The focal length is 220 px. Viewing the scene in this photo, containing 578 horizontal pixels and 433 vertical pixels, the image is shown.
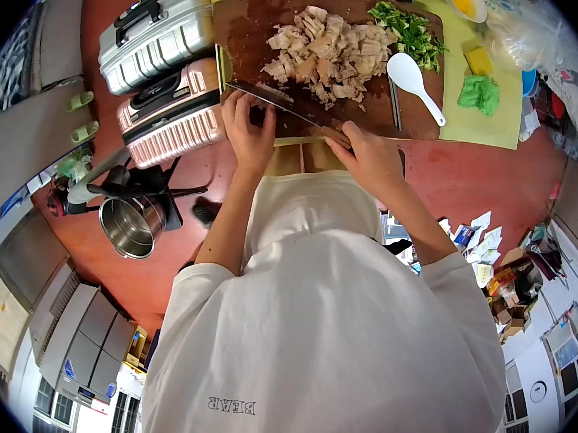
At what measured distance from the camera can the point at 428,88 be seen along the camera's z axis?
32.3 cm

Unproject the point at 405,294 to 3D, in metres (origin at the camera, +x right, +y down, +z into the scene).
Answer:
(0.125, 0.084, 0.206)

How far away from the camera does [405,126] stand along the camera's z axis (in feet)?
1.238

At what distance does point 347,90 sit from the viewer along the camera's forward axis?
0.331 metres

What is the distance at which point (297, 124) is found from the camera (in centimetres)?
39.3

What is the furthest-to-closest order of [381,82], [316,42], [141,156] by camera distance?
1. [141,156]
2. [381,82]
3. [316,42]

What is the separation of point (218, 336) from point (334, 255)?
0.165 m

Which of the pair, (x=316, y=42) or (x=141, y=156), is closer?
(x=316, y=42)

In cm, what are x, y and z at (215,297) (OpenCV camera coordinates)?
(-9.3, 10.2, 25.8)

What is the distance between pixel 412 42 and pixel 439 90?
4.60 inches

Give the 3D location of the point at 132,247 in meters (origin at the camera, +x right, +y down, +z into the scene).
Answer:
(-0.772, 0.145, 0.893)

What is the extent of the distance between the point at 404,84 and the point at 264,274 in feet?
1.342

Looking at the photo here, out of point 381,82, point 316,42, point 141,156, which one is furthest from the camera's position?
point 141,156

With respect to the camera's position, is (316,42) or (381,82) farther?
(381,82)

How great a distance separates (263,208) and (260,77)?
0.249 meters

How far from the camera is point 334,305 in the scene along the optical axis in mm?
208

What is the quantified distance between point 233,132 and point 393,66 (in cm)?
31.1

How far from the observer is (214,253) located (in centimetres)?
31.6

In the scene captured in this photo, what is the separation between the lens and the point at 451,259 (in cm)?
26.7

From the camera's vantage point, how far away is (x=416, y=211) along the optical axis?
27.8cm

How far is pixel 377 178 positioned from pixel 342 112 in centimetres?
16.9

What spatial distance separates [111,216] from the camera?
864 mm

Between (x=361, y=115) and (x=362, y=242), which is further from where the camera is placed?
(x=361, y=115)
